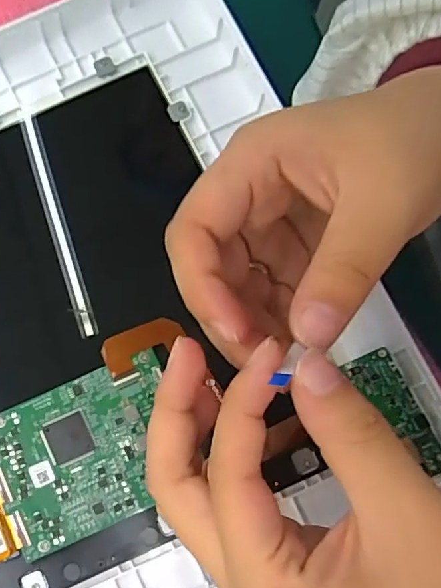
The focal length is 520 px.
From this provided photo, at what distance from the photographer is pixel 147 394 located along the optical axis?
240 millimetres

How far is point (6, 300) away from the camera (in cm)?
115.1

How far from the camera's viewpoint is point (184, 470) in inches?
6.34

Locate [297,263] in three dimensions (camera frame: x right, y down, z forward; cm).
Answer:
(2.9, -0.9, 22.0)

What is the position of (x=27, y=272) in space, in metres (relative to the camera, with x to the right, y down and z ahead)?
(-0.451, -0.043, 1.181)

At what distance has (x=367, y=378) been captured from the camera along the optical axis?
0.263 metres

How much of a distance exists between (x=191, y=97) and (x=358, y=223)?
6.78 inches

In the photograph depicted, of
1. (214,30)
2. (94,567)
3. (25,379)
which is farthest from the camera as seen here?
(25,379)

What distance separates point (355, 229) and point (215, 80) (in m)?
0.179

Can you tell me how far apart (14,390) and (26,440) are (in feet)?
3.280

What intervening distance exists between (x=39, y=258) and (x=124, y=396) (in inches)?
40.78

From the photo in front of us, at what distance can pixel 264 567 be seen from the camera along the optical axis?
0.132 m

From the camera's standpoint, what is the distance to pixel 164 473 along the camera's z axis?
160mm

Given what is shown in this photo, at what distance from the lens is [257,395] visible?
0.153m

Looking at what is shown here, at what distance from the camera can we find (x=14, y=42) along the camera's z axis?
0.989 ft

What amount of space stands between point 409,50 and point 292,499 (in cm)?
19.1

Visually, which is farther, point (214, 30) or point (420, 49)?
point (214, 30)

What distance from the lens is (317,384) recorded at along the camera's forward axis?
0.503 ft

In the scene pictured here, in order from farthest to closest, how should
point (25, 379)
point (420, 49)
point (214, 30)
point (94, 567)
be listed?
point (25, 379) → point (214, 30) → point (420, 49) → point (94, 567)

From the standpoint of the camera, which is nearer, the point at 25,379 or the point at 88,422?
the point at 88,422

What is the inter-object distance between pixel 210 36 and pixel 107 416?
0.216 meters

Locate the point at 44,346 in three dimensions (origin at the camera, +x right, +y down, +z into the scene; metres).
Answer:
(-0.427, 0.133, 1.204)
